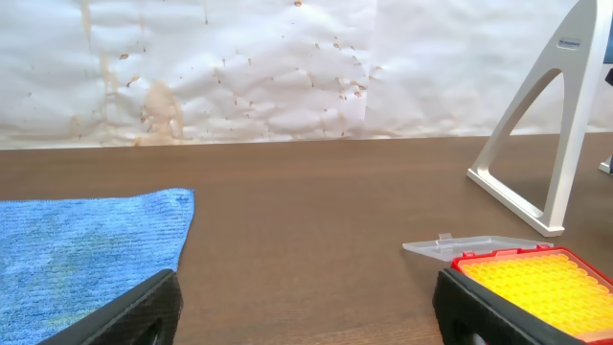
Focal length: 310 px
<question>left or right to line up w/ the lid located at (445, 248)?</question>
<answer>Right.</answer>
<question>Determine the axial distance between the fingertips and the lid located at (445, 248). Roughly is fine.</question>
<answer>About 23 cm.</answer>
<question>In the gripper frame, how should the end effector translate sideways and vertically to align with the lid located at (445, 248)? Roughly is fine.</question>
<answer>16 cm right, 17 cm down.</answer>
